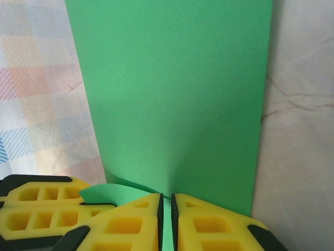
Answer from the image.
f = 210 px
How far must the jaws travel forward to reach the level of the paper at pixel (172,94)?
0.3 in

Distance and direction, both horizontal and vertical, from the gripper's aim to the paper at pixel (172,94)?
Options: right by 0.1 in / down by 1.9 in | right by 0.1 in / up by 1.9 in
right by 0.1 in / up by 1.9 in

